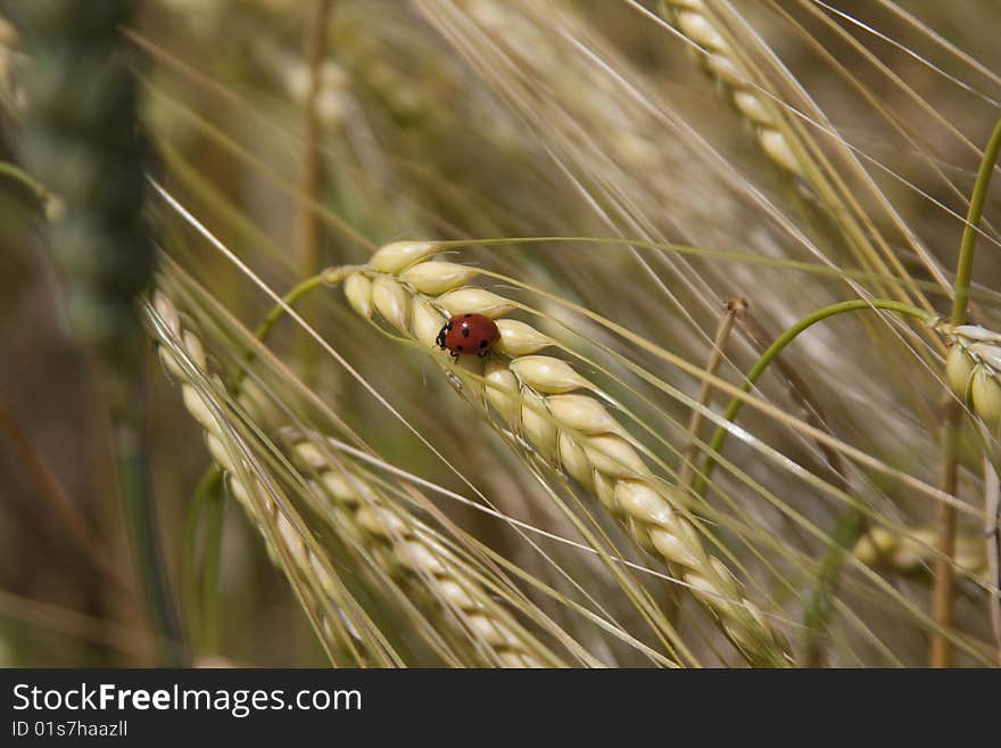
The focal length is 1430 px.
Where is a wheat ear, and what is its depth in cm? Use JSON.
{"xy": [559, 422], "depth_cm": 15.0}
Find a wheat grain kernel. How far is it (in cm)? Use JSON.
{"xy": [437, 277], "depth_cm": 16.0}
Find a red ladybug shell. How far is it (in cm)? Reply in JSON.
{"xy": [468, 335], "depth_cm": 16.2}
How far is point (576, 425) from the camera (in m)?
0.15
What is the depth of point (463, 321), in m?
0.16
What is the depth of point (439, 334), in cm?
15.9
